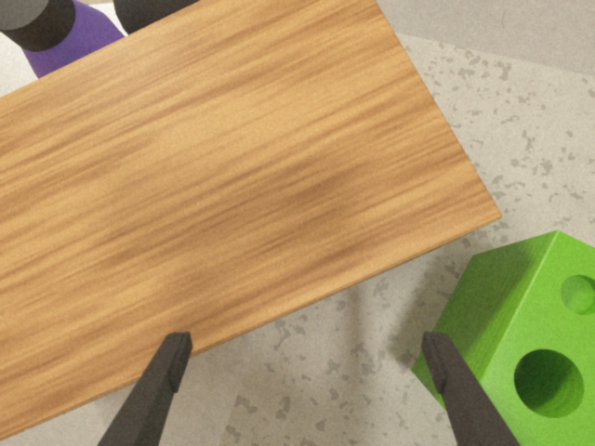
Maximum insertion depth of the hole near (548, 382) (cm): 3.1 cm
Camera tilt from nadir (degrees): 13 degrees
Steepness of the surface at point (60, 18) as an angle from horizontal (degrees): 90 degrees
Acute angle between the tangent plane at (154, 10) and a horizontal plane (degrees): 49 degrees
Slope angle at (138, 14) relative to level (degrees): 50 degrees
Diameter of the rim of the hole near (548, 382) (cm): 1.9 cm
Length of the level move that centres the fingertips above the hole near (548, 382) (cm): 7.2 cm
